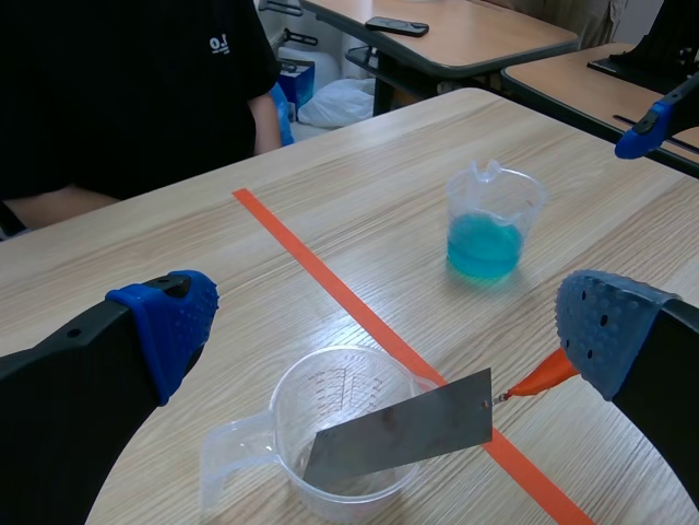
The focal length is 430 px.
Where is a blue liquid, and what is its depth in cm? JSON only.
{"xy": [484, 248], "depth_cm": 41.6}
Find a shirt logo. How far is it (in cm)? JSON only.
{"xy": [220, 46], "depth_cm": 63.3}
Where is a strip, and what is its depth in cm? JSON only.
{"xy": [547, 494], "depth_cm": 29.8}
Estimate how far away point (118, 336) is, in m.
0.079
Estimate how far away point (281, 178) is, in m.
0.565
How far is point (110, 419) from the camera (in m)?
0.079
